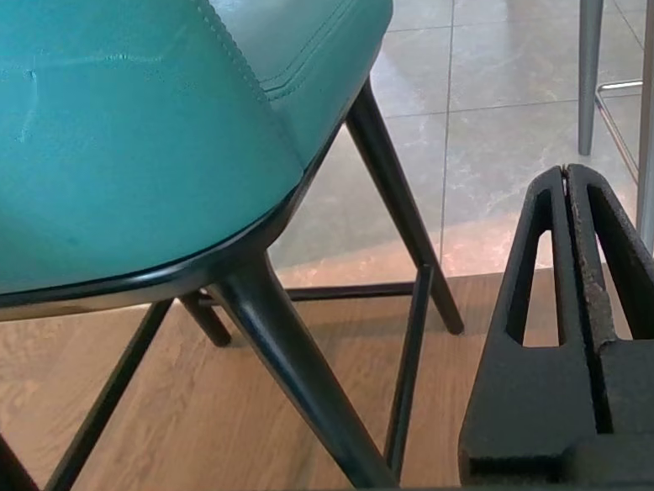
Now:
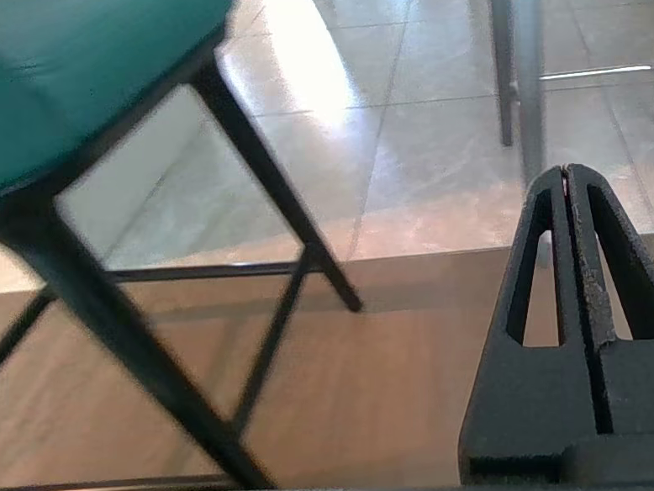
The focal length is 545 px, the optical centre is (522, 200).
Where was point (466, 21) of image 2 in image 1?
[515, 24]
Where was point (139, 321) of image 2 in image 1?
[324, 368]
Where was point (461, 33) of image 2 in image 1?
[513, 36]
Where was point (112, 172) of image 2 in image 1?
hidden
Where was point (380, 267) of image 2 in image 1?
[473, 285]
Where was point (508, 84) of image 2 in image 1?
[590, 90]
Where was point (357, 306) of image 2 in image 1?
[460, 327]
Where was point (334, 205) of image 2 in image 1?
hidden
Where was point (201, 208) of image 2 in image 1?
hidden
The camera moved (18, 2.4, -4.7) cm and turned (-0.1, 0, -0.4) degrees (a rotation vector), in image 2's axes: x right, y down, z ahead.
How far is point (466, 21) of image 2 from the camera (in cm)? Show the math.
In image 1: (515, 24)
Lens distortion: small
Without the rotation = (515, 24) rotated by (0.1, 0, 0.4) degrees = (516, 23)
Shift in x = 516 − 466 = 50 px
Pixels from centre = 516 − 522 = -6 px
Depth = (focal length × move right − pixels from centre × move ahead) ÷ shift = (545 × 18 − (-6) × (-4.7)) ÷ 50 = (9810 − 28.2) ÷ 50 = 9781.8 ÷ 50 = 195.6 cm
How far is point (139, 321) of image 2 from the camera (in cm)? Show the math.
In image 1: (324, 368)
Lens distortion: small
Without the rotation = (324, 368) rotated by (0.1, 0, 0.4) degrees = (323, 366)
Shift in x = 323 − 139 = 184 px
Pixels from centre = 323 − 522 = -199 px
Depth = (focal length × move right − pixels from centre × move ahead) ÷ shift = (545 × 18 − (-199) × (-4.7)) ÷ 184 = (9810 − 935.3) ÷ 184 = 8874.7 ÷ 184 = 48.2 cm
